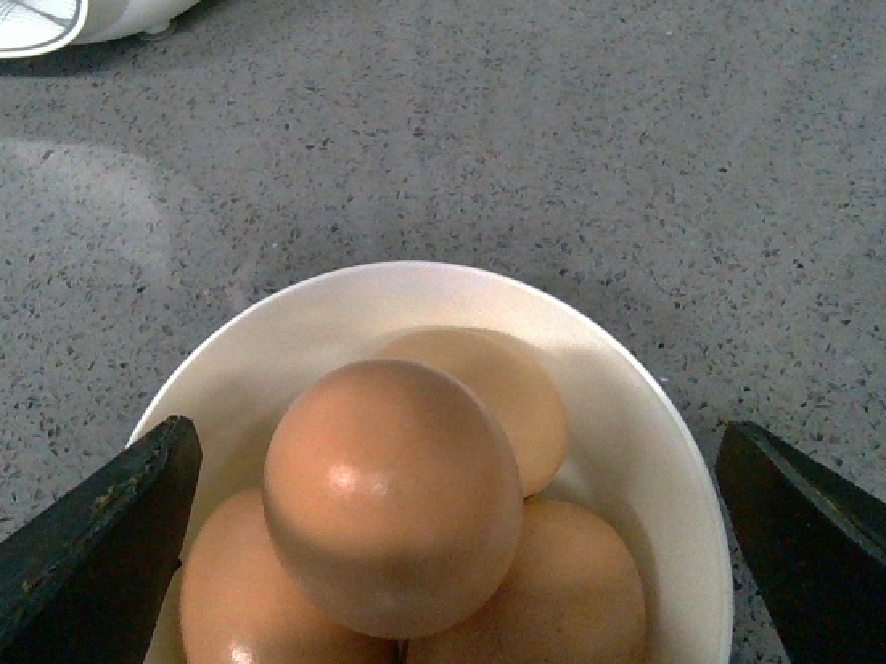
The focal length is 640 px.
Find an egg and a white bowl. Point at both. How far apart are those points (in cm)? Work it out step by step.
Egg: pixel (394, 483), depth ≈ 8.9 cm
White bowl: pixel (634, 467), depth ≈ 13.7 cm
Difference in the image plane ≈ 5.3 cm
Depth difference = 13.7 - 8.9 = 4.8 cm
Distance = √(difference in the image plane² + depth difference²) = √(5.3² + 4.8²) = 7.2 cm
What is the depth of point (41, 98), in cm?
26.6
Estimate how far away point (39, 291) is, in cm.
21.4
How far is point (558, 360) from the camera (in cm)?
14.6
